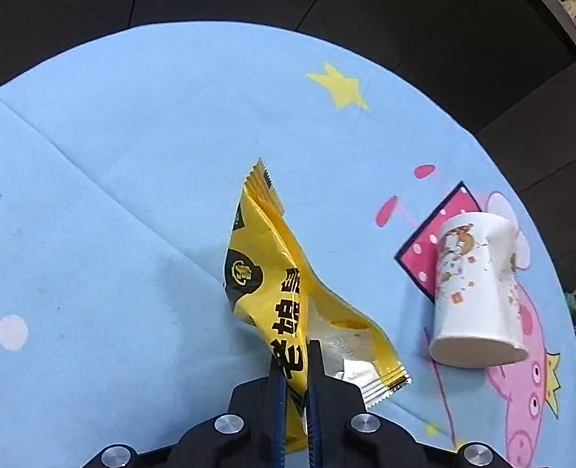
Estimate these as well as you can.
whats closer to the camera point (82, 70) or point (390, 176)
point (82, 70)
Which of point (64, 59) or point (23, 454) is the shorter distance from the camera?
point (23, 454)
What distance separates point (328, 27) from the camera?
27.5 inches
Camera-to-point (140, 79) range?
7.0 inches
